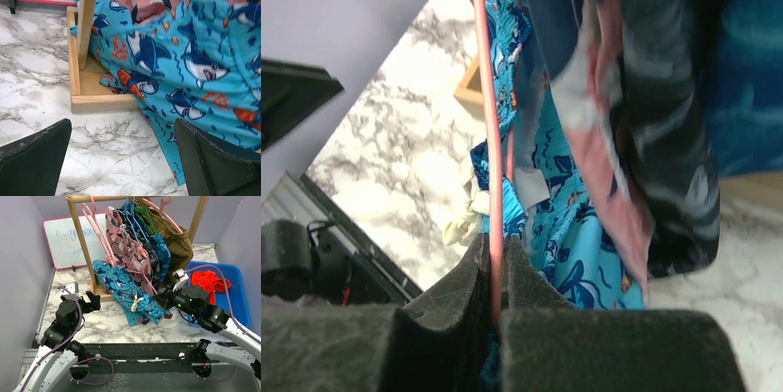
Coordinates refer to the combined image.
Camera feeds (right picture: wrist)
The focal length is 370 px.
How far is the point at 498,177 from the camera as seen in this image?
5.00 inches

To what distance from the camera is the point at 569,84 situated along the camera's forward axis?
0.487 feet

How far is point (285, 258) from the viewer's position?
0.424 meters

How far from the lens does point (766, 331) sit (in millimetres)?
325

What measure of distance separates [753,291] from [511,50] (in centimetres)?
32.4

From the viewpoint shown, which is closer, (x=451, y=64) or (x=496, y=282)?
(x=496, y=282)

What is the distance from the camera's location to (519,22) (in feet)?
0.462

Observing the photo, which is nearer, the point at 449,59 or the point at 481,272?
the point at 481,272

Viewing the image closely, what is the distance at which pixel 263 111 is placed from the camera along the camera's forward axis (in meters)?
0.273

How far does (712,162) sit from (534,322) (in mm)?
160

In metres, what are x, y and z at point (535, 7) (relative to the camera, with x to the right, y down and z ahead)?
(0.004, -0.065, 0.127)

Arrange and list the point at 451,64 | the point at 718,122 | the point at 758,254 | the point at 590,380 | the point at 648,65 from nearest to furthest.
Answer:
1. the point at 590,380
2. the point at 648,65
3. the point at 718,122
4. the point at 758,254
5. the point at 451,64

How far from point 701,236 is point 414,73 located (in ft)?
1.882

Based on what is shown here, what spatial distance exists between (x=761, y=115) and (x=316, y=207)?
0.656 m

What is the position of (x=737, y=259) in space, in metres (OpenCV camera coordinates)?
(0.205, 0.061, 0.353)

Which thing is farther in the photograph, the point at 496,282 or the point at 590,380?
the point at 496,282

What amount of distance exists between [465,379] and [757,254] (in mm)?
368

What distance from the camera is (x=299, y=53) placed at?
62.4cm

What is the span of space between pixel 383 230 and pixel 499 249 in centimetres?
47.6

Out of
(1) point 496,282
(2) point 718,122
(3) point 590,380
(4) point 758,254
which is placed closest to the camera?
(3) point 590,380

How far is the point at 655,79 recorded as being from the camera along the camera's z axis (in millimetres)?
128

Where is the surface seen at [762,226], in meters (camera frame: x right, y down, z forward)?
(0.229, 0.029, 0.354)

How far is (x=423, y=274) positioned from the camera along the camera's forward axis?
19.45 inches
